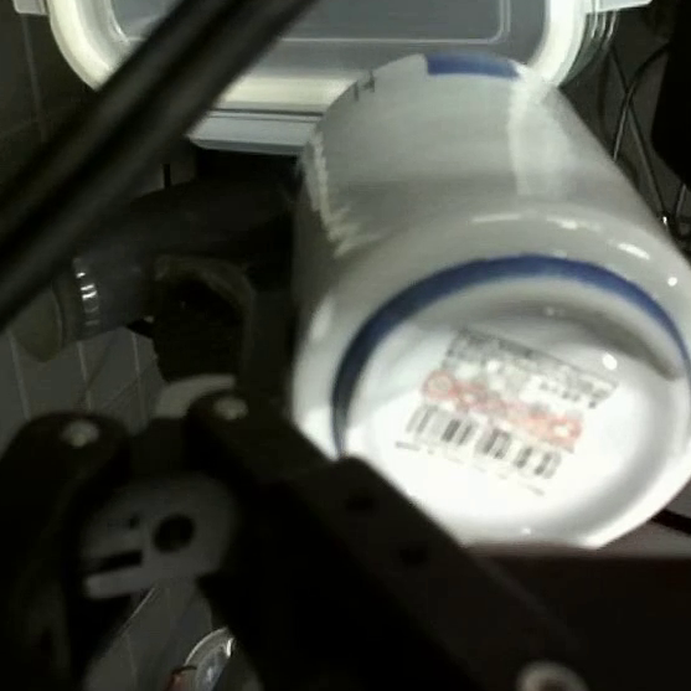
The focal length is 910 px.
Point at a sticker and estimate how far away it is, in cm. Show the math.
Position in the image: (508, 397)
Endpoints: (424, 383), (579, 435)
Size in the image = √((579 - 424)² + (435 - 383)²) = 163 px
True size ≈ 2.7 cm
Depth = focal length × true size / size in the image = 910 × 2.7 / 163 = 15.1 cm
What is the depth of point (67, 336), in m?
0.379
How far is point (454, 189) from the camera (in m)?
0.142
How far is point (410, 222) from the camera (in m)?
0.138
